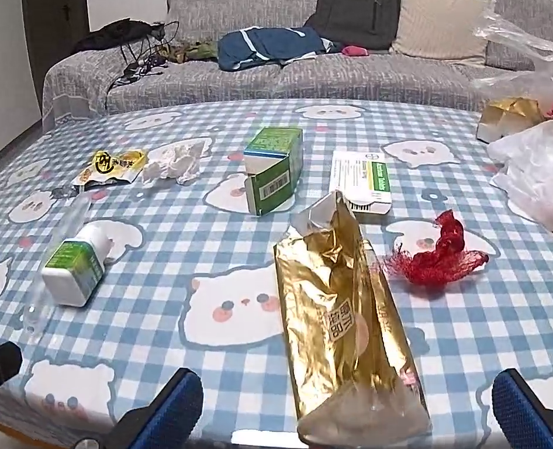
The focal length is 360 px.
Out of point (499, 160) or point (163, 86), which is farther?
point (163, 86)

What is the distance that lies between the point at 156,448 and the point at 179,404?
18 millimetres

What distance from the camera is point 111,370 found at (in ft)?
0.760

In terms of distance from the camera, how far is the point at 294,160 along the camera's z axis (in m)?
0.387

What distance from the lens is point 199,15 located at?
1.492 metres

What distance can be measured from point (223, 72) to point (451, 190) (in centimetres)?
96.7

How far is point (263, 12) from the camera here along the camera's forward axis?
4.747ft

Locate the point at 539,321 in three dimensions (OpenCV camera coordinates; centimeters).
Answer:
(20.9, 7.4, 22.4)

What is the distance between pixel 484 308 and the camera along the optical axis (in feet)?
0.799

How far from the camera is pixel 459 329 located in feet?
0.759

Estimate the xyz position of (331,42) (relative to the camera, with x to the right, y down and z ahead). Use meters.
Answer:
(0.182, -0.731, 1.304)

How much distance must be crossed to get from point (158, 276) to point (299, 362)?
0.515 ft

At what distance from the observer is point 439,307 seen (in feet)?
0.820

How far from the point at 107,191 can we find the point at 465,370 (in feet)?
1.482

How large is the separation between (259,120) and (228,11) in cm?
122.7

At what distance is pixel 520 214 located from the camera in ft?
1.107

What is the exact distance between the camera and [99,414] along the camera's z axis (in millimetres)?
205

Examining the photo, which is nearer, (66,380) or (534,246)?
(66,380)

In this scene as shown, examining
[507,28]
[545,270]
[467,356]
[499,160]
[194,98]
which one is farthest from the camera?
[194,98]

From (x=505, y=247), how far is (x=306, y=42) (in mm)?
1230

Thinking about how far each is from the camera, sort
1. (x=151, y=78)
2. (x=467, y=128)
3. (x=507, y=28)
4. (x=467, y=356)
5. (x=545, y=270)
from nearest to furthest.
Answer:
(x=467, y=356) < (x=545, y=270) < (x=507, y=28) < (x=467, y=128) < (x=151, y=78)

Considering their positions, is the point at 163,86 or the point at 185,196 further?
the point at 163,86

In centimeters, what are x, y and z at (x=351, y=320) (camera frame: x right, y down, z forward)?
(4.7, 6.1, 21.9)
